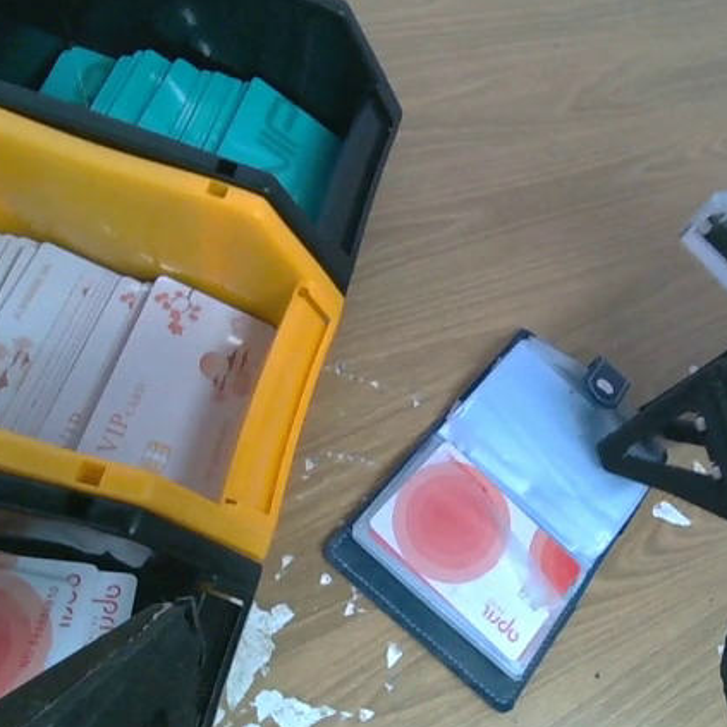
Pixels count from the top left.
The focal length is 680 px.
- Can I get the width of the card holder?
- ~10.1 cm.
